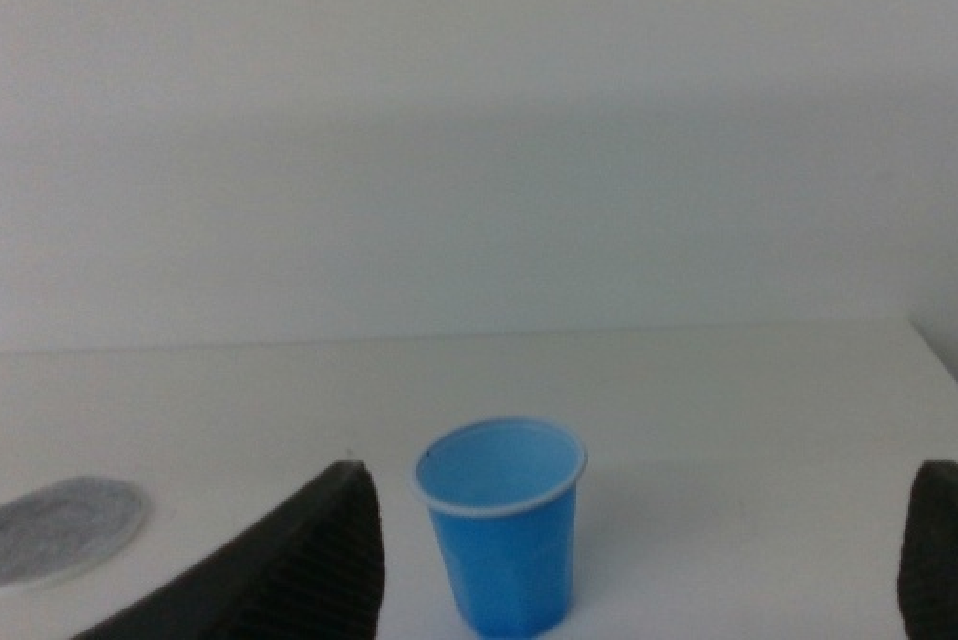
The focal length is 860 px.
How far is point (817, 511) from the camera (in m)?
0.44
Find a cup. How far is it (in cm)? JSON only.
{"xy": [502, 524], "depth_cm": 33.2}
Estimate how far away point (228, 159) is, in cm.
61.6
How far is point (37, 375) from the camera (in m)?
0.65
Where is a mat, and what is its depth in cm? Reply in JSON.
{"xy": [65, 530], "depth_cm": 45.9}
